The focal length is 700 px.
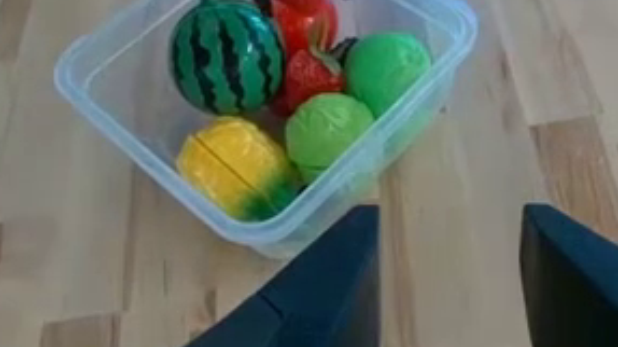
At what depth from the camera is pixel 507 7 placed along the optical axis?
1.465 feet

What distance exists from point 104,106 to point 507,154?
22.6 cm

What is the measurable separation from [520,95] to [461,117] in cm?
3.8

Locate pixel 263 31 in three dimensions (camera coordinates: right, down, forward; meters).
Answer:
(-0.023, -0.076, 0.378)

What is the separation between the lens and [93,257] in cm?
40.0

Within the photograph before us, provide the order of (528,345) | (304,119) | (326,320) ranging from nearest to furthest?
1. (326,320)
2. (528,345)
3. (304,119)

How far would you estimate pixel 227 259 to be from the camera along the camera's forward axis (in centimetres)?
38.4

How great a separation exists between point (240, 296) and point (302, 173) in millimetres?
69

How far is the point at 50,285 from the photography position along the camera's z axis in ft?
1.297

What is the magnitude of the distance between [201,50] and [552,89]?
20.1cm

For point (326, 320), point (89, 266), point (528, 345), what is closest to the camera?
point (326, 320)

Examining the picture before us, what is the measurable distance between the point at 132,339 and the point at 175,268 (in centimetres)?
4.0

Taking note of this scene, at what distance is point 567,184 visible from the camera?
0.369m

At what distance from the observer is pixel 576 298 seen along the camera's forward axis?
8.0 centimetres

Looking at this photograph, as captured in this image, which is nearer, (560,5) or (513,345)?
(513,345)

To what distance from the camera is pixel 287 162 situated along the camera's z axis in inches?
14.87

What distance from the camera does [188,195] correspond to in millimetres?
344

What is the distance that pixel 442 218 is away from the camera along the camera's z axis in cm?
37.3

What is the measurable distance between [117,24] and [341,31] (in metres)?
0.124

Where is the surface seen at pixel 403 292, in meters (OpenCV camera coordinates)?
(0.048, 0.058, 0.355)

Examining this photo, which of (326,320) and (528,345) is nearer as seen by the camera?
(326,320)

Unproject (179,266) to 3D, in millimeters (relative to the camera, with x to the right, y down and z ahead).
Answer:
(-66, 47, 387)

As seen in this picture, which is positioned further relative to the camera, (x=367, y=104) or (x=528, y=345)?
(x=367, y=104)
